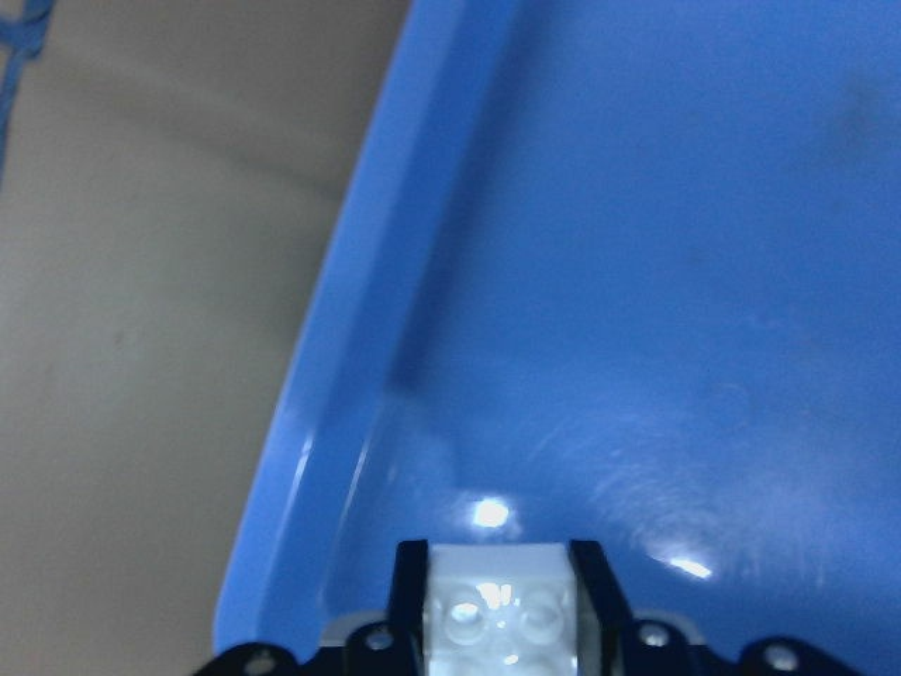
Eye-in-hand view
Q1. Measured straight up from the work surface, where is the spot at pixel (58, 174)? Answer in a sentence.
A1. It's 0.0 centimeters up.

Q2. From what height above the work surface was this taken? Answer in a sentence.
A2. The camera is at 18.5 centimeters.

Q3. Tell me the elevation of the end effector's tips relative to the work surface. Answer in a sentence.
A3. The drop is 3.4 centimeters.

